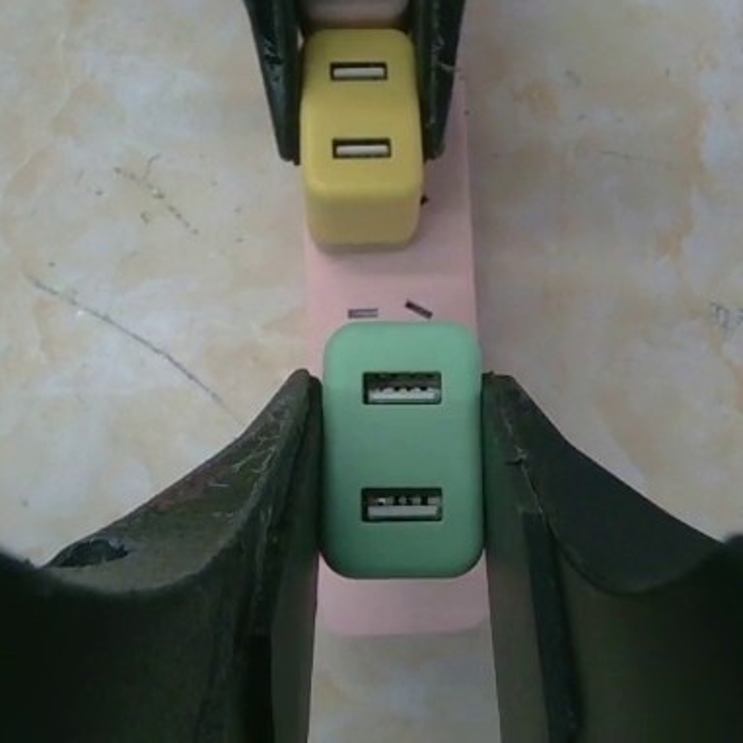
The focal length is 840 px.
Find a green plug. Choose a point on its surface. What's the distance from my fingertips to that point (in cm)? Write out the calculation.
Where the fingertips would meet: at (413, 398), depth ≈ 14.9 cm
Green plug: at (397, 364), depth ≈ 13.3 cm
Forward = object depth - fingertip depth = 13.3 - 14.9 = -1.6 cm
Right of the fingertips ≈ -0.2 cm
Down from the fingertips ≈ -0.7 cm
Distance = √(forward² + right² + down²) = √((-1.6)² + (-0.2)² + (-0.7)²) = 1.8 cm
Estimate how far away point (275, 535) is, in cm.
8.1
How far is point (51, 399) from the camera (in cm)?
23.3
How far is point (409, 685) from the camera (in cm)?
22.2
